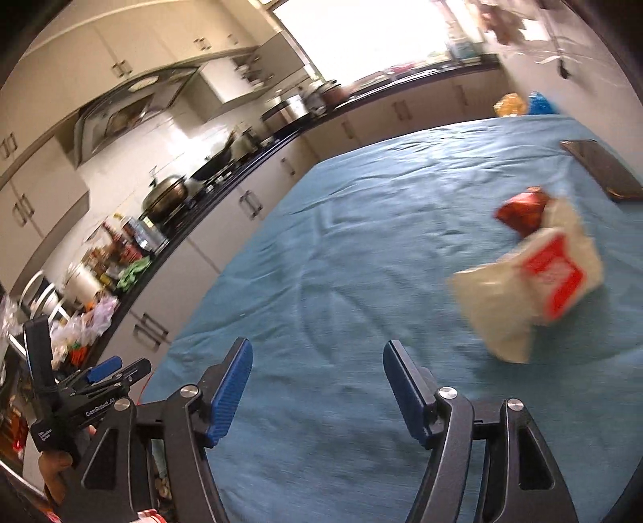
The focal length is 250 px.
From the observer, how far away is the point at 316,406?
16.2 cm

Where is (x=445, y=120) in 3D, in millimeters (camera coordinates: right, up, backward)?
(747, 915, -1071)

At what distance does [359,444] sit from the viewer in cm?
12.6

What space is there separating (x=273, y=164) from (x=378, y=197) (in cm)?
120.6

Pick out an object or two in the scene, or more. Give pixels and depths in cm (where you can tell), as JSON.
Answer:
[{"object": "white-and-red wrapper", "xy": [531, 286]}, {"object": "red packet", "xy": [523, 211], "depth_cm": 14.4}]

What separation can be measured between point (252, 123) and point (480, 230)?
2260mm

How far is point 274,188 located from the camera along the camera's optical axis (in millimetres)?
1341

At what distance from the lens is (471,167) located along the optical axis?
0.862ft

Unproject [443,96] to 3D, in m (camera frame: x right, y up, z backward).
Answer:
(0.714, 1.021, -0.965)

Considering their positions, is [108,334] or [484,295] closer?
[484,295]

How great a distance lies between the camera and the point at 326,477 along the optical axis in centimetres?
11.8

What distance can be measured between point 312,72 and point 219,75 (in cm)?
79.7

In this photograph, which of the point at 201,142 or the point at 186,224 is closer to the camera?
the point at 186,224

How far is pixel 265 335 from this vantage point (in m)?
0.25

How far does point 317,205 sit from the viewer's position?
0.42 metres

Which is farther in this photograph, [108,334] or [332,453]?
[108,334]

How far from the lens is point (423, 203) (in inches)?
10.49

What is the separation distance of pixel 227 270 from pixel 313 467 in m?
0.37
